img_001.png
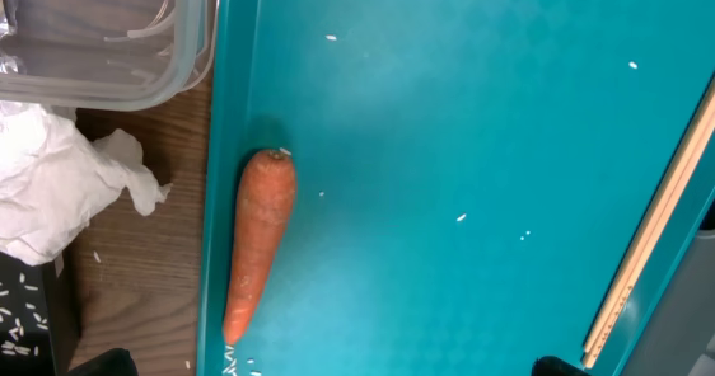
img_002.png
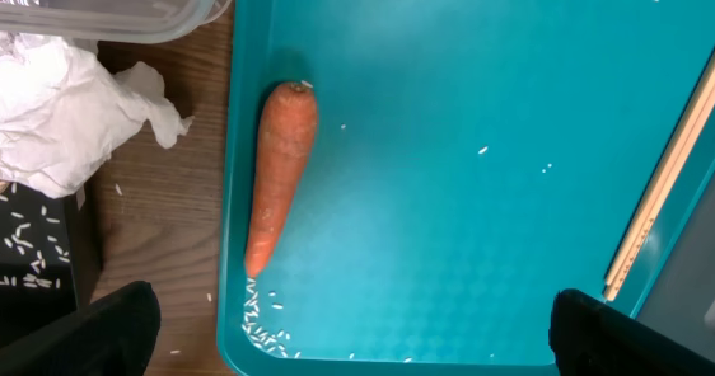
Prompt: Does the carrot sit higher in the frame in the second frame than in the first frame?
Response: yes

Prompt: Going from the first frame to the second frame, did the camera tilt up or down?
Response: down

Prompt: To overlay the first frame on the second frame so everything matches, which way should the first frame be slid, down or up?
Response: up

